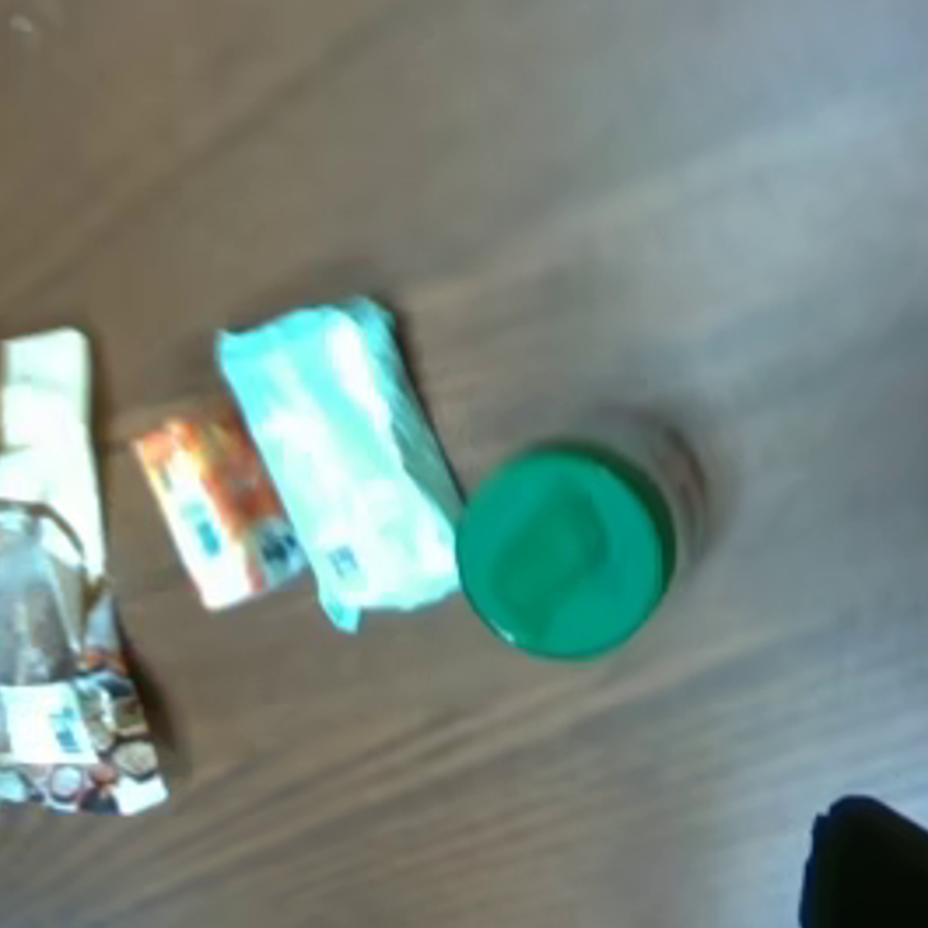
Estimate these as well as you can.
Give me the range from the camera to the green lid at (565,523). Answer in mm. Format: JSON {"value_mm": 344}
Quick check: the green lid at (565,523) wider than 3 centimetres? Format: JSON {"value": true}
